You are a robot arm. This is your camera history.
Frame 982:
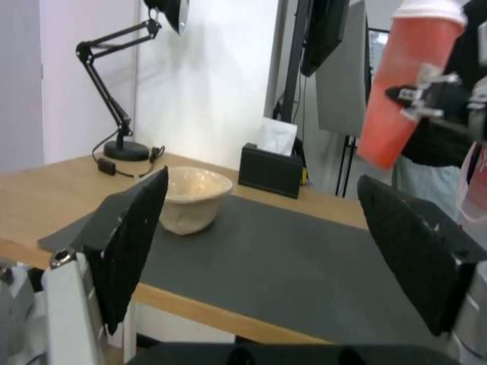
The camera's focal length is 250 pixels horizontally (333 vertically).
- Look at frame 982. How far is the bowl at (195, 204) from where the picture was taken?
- 43.3 cm
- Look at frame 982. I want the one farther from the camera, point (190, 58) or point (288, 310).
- Point (190, 58)
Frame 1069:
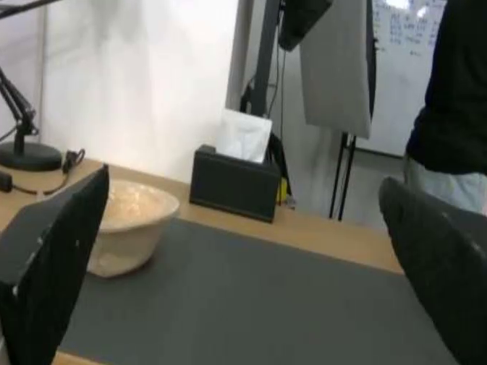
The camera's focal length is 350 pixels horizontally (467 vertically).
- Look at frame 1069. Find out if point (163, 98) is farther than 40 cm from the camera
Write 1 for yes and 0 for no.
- 1
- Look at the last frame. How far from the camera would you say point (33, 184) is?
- 70.0 cm
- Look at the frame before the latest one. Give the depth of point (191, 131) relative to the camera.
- 99.3 cm
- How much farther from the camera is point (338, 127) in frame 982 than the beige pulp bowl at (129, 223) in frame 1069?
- 158.0 cm
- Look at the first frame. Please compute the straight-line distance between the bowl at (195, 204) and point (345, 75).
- 172.8 cm
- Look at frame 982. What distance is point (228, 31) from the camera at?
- 91.2 cm
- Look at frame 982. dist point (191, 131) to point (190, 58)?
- 21.1 cm
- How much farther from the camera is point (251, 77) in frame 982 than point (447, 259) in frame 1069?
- 82.4 cm
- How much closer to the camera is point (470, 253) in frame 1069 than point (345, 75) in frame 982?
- 171.0 cm
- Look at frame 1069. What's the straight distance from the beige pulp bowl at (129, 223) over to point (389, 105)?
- 275.8 cm
